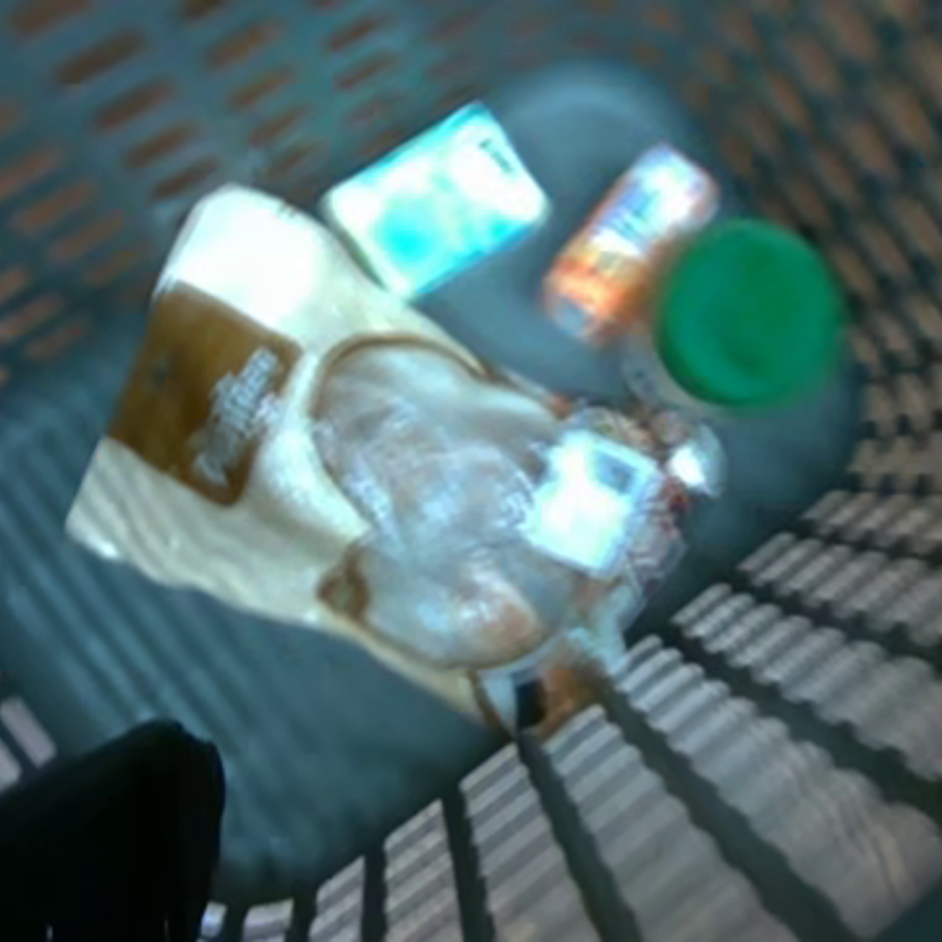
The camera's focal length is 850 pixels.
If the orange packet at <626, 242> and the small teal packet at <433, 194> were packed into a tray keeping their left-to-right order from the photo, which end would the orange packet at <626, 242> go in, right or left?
right

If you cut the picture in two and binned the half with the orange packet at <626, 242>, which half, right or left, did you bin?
right

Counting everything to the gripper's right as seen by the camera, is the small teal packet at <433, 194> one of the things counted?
no

